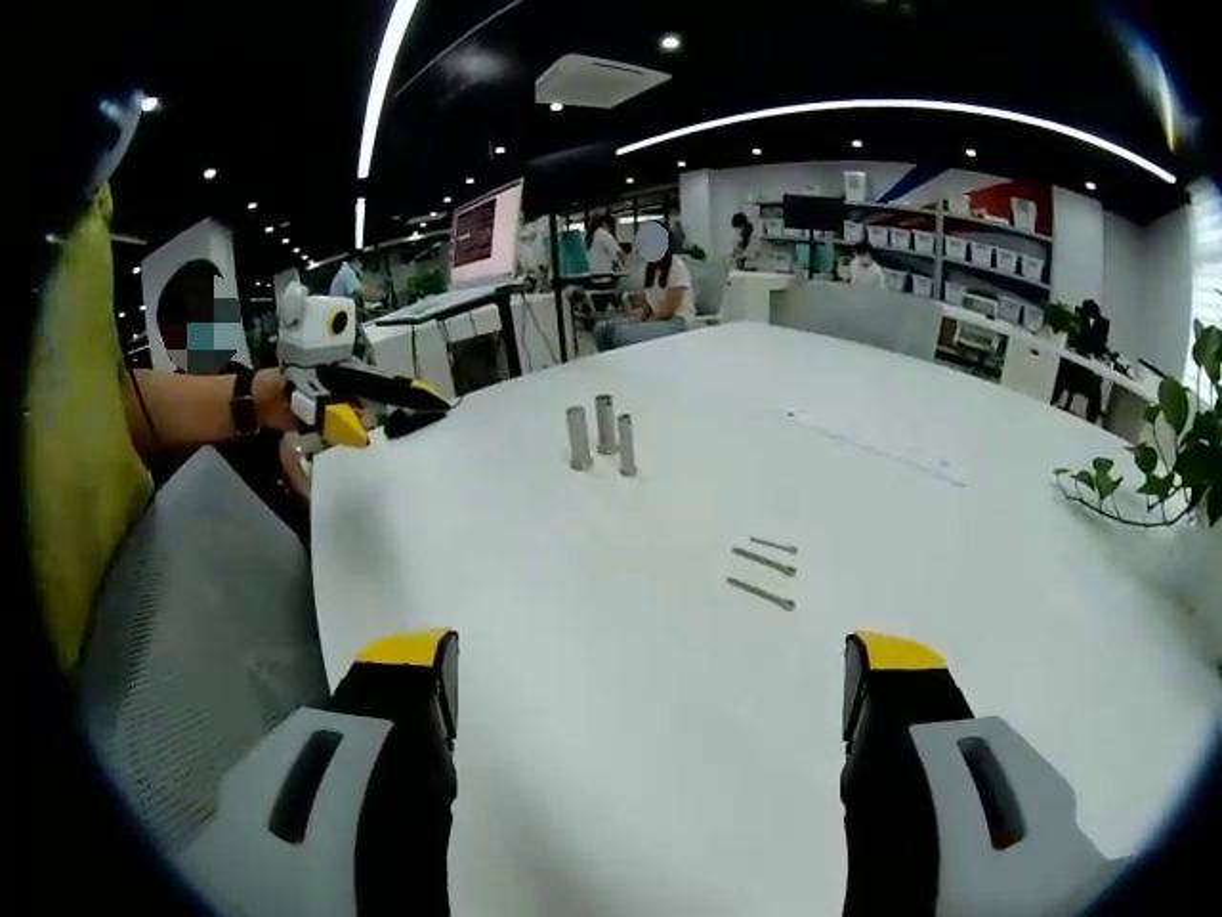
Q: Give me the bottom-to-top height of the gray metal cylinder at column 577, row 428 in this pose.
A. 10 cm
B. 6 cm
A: B.
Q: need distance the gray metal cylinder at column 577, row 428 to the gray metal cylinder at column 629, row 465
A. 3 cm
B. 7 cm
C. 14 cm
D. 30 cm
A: B.
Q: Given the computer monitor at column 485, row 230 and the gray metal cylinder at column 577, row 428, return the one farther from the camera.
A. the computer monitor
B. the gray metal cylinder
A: A.
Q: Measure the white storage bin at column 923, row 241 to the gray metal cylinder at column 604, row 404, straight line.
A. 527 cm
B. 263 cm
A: A.
